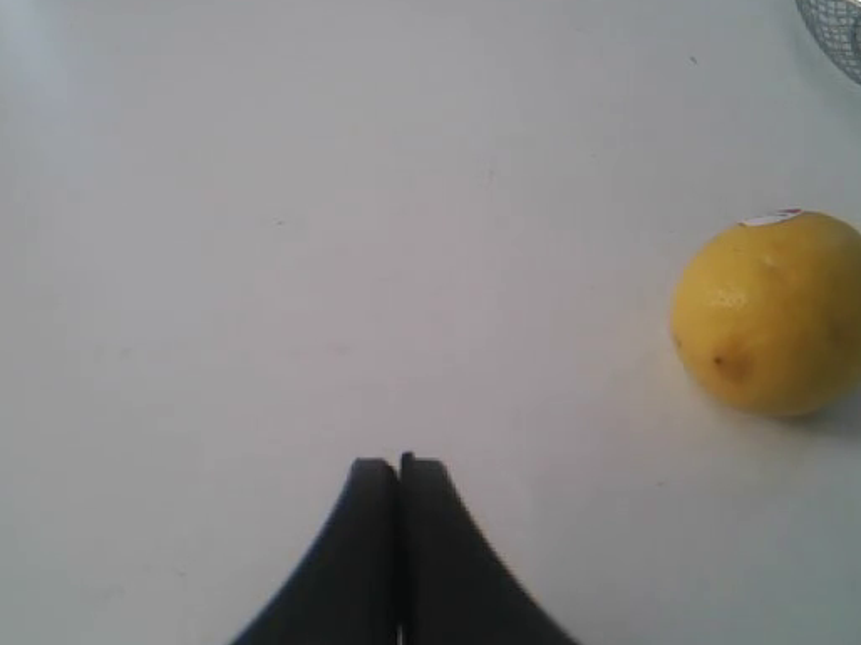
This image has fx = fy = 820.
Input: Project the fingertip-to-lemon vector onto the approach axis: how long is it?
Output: 4.0in
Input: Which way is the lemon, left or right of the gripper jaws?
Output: right
